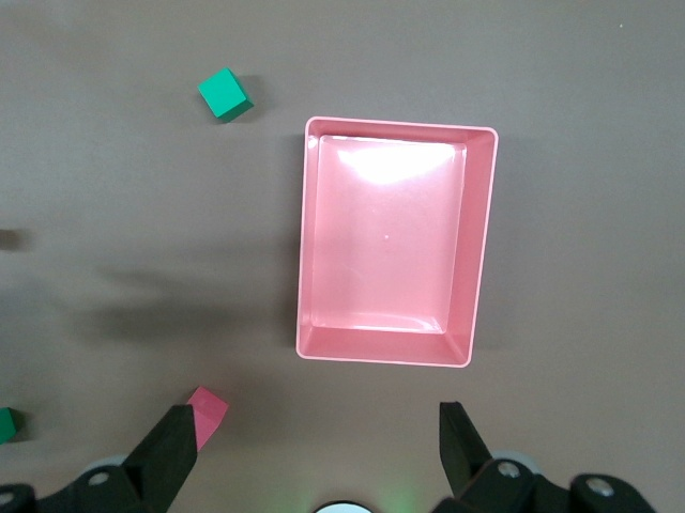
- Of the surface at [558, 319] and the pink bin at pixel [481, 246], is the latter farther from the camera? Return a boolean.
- False
